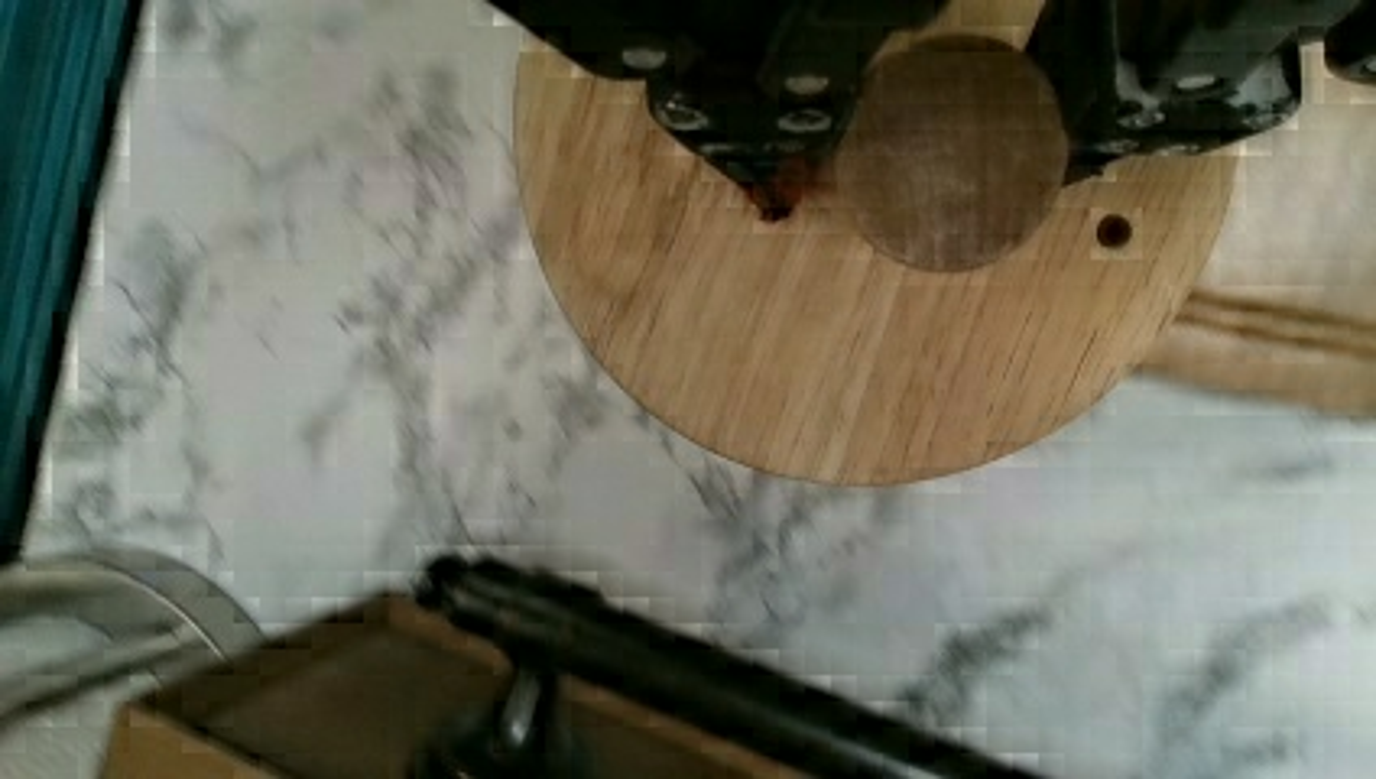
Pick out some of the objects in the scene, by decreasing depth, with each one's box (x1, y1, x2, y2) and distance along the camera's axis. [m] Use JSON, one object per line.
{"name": "teal object", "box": [0, 0, 143, 565], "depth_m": 0.416}
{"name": "cardboard box", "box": [104, 594, 802, 779], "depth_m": 0.290}
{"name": "light wooden board", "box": [1149, 49, 1376, 415], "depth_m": 0.276}
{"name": "black metal rod", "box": [419, 558, 1035, 779], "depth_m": 0.266}

